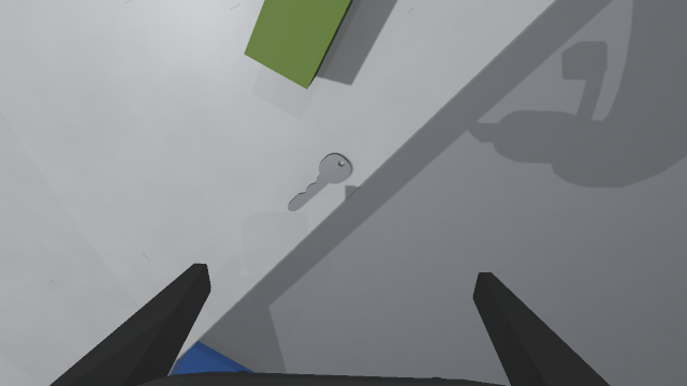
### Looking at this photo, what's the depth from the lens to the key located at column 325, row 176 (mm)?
~209 mm.

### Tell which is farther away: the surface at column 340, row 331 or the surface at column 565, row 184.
The surface at column 340, row 331.

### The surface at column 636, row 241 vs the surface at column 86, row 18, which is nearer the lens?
The surface at column 86, row 18.

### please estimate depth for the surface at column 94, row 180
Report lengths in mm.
~217 mm.

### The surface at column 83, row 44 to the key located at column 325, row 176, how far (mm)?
~150 mm.

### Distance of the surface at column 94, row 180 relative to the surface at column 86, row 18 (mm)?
~97 mm.

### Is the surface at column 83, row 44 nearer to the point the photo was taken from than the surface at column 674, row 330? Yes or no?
Yes.

